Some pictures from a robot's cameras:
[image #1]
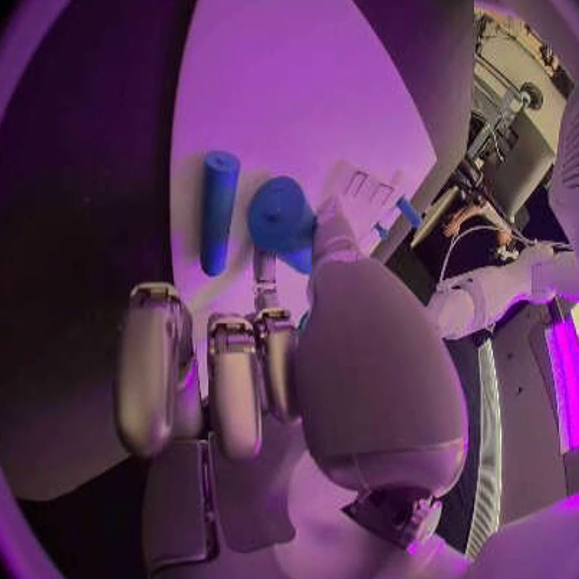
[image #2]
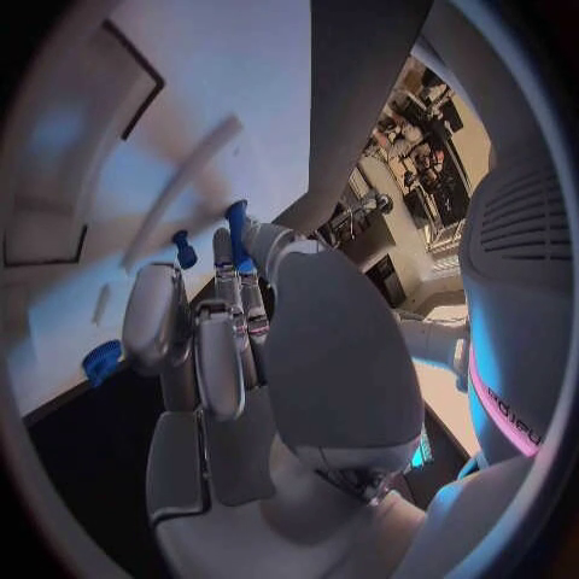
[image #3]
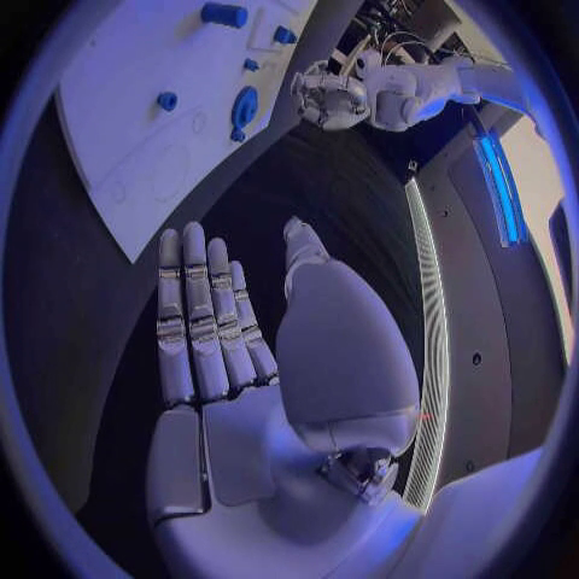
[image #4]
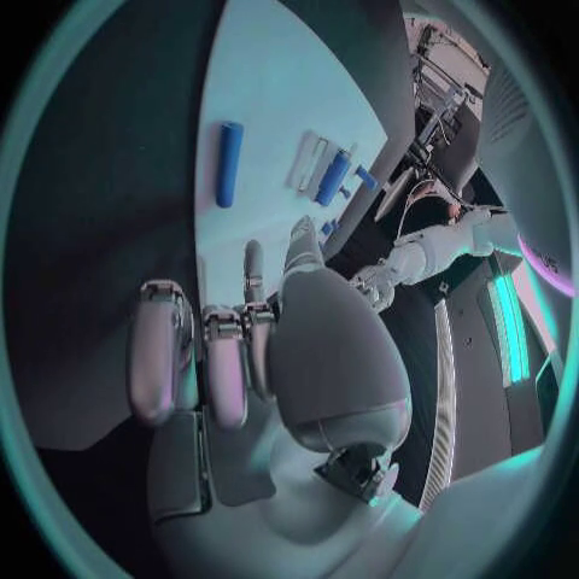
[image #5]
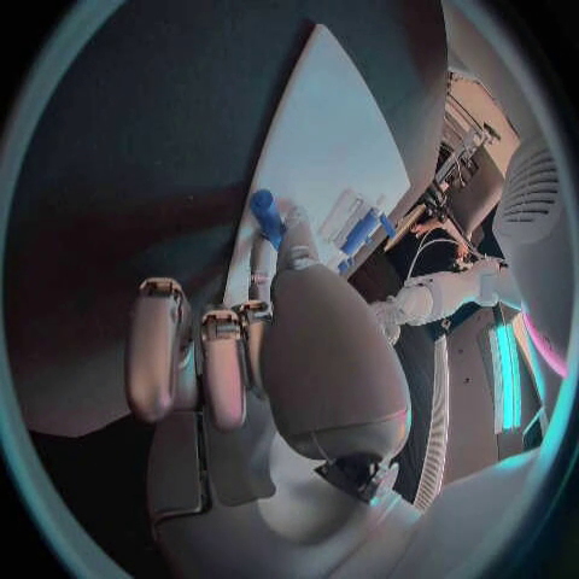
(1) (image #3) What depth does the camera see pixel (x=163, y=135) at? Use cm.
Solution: 10.8 cm
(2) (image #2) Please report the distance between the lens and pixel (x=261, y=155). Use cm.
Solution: 10.0 cm
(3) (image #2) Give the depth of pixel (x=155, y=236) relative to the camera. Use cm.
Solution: 8.4 cm
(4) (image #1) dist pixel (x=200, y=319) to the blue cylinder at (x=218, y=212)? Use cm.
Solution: 9.3 cm
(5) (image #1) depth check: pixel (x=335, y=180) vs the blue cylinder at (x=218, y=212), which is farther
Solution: pixel (x=335, y=180)
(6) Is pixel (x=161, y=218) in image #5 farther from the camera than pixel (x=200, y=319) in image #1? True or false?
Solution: false
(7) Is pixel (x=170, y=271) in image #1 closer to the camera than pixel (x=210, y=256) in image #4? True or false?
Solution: true
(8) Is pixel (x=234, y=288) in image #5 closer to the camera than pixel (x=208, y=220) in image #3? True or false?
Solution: true
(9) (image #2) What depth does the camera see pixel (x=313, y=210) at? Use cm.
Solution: 33.9 cm
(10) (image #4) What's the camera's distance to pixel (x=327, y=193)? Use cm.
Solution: 19.2 cm
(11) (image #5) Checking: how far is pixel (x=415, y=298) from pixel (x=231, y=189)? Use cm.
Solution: 46.7 cm
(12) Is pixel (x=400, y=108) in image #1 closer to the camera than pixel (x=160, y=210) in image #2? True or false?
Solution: false
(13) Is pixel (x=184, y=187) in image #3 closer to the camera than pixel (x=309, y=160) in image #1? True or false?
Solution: false
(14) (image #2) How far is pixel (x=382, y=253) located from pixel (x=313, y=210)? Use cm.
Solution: 122.1 cm
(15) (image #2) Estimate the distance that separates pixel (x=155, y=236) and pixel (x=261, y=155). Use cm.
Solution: 8.5 cm
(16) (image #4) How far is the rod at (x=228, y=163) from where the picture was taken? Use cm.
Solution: 9.0 cm
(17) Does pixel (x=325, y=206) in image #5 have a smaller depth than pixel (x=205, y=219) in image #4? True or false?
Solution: false
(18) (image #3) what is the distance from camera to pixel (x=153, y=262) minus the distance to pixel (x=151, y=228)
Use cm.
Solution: 5.4 cm
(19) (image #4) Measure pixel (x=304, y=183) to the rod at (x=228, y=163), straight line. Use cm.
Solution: 10.3 cm
